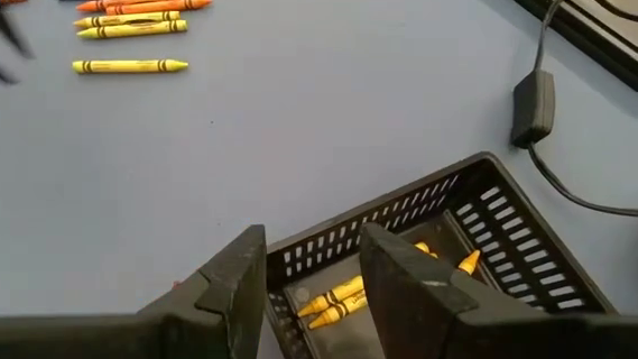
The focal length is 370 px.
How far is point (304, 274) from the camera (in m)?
0.227
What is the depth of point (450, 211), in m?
0.244
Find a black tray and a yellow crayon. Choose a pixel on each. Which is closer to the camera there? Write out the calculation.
Black tray: pixel (464, 210), depth: about 23.7 cm
Yellow crayon: pixel (83, 66), depth: about 29.6 cm
Depths: 23.7 < 29.6
Closer to the camera: black tray
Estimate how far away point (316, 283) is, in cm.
22.7
